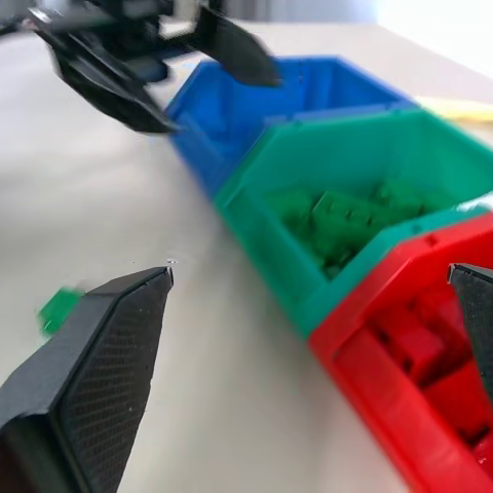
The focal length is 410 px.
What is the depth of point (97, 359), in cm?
6.3
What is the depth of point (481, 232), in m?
0.202
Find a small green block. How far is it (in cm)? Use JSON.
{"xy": [58, 308], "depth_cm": 20.4}
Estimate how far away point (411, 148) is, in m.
0.318
